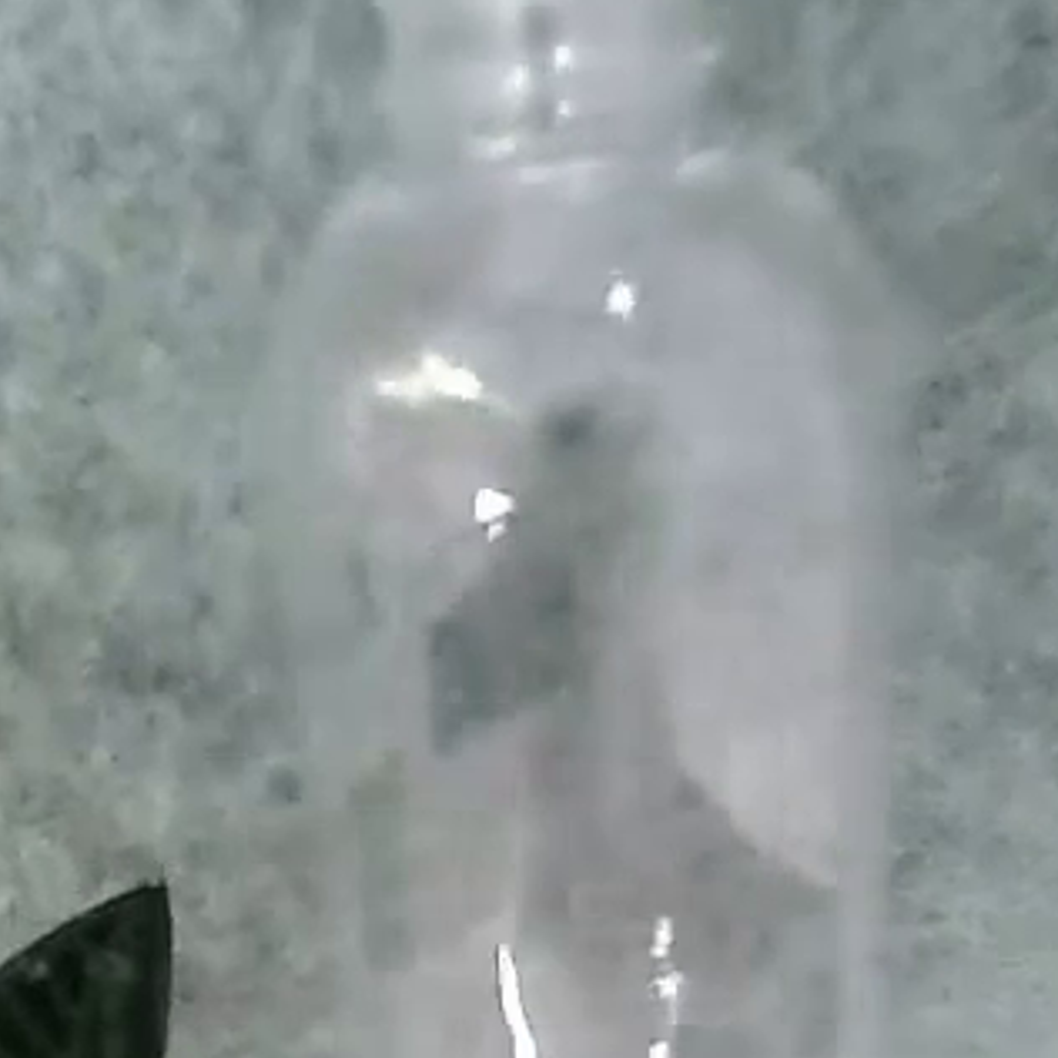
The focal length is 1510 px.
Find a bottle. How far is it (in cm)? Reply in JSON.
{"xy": [587, 376], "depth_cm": 11.6}
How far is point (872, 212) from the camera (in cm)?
11.2
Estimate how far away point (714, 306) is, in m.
0.11
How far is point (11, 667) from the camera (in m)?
0.13
